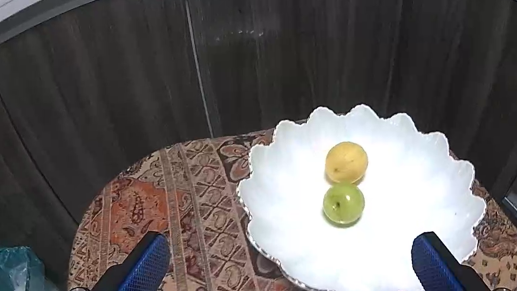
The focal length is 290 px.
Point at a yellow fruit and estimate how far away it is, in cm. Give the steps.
Position in the image: (345, 158)
Opposite edges: (325, 162), (367, 162)
Size in pixels = 367 - 325 = 42 px
True size ≈ 5.5 cm
Distance from the camera = focal length · true size / size in pixels = 290 · 5.5 / 42 = 38.0 cm
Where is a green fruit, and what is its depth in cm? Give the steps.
Position in the image: (342, 201)
Opposite edges: (343, 183), (343, 224)
Size in pixels = 224 - 183 = 41 px
True size ≈ 4.7 cm
Distance from the camera = focal length · true size / size in pixels = 290 · 4.7 / 41 = 33.2 cm
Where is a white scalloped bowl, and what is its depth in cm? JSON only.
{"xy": [417, 188], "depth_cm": 36.8}
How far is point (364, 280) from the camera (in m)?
0.282
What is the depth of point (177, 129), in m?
0.548
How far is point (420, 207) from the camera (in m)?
0.351
